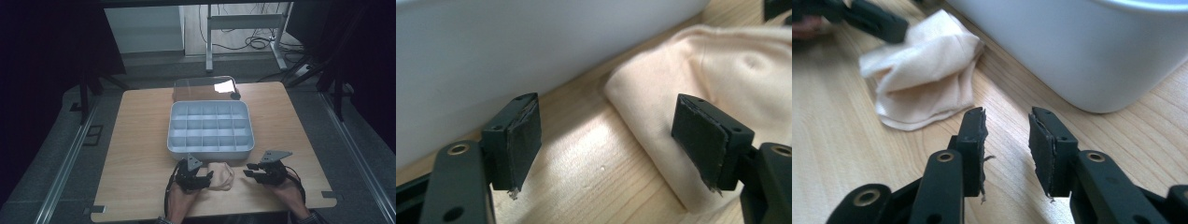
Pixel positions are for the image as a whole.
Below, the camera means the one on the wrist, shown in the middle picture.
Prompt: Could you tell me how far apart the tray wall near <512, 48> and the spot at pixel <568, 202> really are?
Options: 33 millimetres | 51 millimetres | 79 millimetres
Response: 79 millimetres

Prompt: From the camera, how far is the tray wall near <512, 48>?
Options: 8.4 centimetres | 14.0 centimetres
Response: 8.4 centimetres

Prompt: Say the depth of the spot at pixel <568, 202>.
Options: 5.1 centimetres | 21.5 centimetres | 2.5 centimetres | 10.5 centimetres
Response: 10.5 centimetres

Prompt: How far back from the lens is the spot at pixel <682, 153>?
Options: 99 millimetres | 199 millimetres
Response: 99 millimetres

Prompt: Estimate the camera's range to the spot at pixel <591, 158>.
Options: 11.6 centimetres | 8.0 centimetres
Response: 11.6 centimetres

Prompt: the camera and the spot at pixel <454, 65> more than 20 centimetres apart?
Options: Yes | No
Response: No

